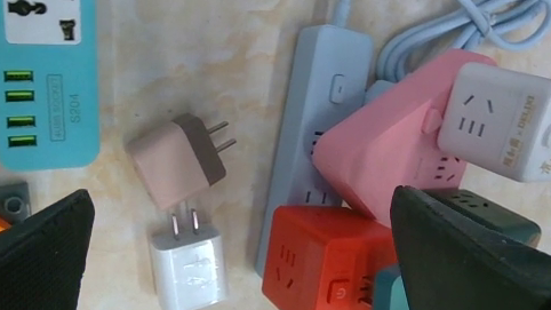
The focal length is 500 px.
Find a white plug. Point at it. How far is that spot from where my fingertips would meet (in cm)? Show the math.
Where the fingertips would meet: at (244, 199), depth ≈ 14.9 cm
White plug: at (513, 117), depth ≈ 26.8 cm
Forward = object depth - fingertip depth = 26.8 - 14.9 = 11.9 cm
Right of the fingertips ≈ 14.7 cm
Down from the fingertips ≈ -2.9 cm
Straight-line distance = √(forward² + right² + down²) = √(11.9² + 14.7² + (-2.9)²) = 19.1 cm
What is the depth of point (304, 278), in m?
0.270
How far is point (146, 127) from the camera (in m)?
0.294
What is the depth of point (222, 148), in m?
0.306
